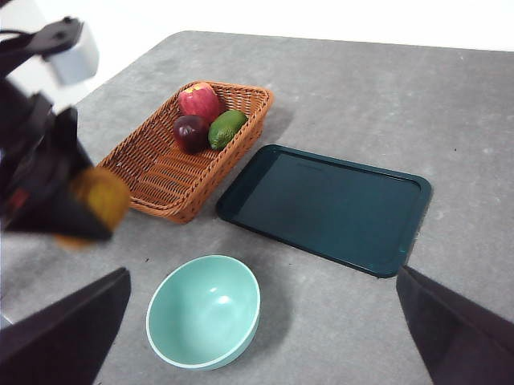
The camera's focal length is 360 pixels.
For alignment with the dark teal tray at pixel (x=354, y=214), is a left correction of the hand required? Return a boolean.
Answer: False
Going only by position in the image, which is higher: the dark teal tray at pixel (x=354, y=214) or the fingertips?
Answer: The dark teal tray at pixel (x=354, y=214).
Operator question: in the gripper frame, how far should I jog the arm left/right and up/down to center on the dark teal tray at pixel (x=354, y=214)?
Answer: Right: 0.118 m, then down: 0.126 m.
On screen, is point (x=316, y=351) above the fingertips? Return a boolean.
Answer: False.
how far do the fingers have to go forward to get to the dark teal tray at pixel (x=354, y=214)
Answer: About 0.323 m.
